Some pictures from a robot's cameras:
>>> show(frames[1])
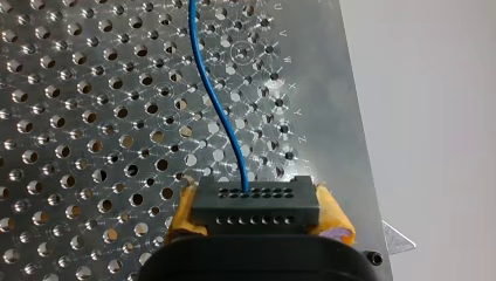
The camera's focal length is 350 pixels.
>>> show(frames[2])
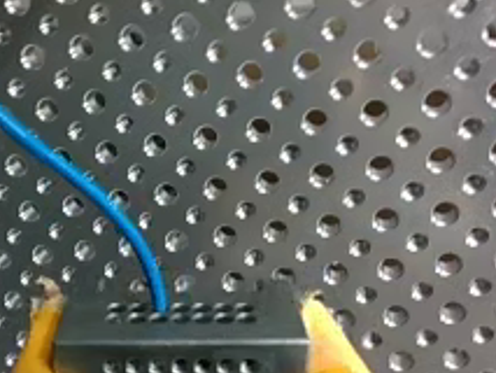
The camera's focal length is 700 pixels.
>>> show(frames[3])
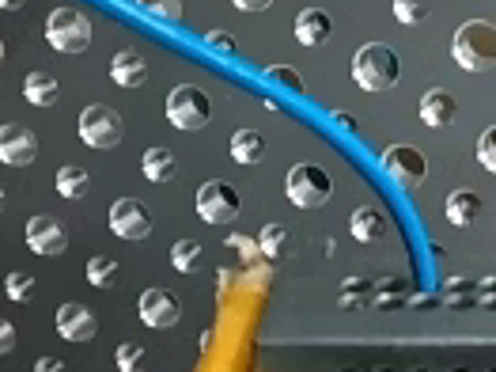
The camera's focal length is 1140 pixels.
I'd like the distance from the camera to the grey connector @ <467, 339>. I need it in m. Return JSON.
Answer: {"answer_m": 0.106}
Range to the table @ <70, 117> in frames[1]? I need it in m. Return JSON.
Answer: {"answer_m": 0.234}
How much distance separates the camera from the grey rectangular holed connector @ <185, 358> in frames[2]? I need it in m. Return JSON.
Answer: {"answer_m": 0.108}
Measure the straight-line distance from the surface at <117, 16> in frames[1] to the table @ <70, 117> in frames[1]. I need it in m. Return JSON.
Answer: {"answer_m": 0.076}
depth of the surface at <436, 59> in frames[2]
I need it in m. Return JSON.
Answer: {"answer_m": 0.243}
